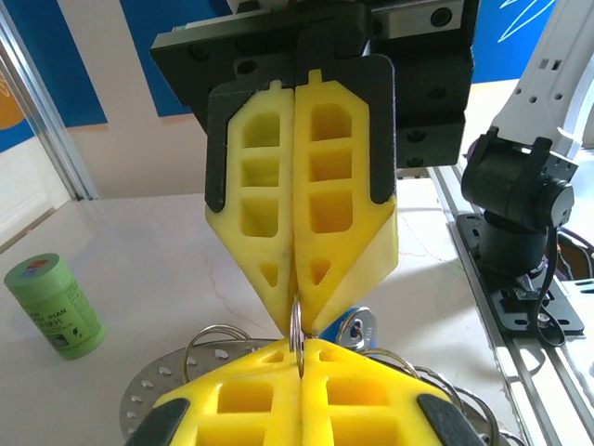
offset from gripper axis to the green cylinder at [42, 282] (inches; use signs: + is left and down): 10, 5
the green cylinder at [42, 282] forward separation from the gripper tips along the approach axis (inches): 8
